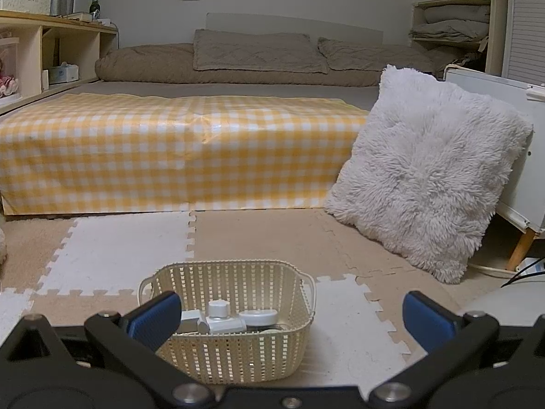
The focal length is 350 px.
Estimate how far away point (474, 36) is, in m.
1.52
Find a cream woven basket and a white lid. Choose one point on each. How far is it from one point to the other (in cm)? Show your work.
Cream woven basket: at (252, 285), depth ≈ 46.5 cm
White lid: at (252, 316), depth ≈ 42.5 cm
Difference across the image ≈ 3.3 cm
Depth difference = 46.5 - 42.5 = 4.0 cm
Straight-line distance = sqrt(difference across the image^2 + depth difference^2) = sqrt(3.3^2 + 4.0^2) = 5.2 cm
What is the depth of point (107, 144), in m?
0.65
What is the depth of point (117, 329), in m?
0.07
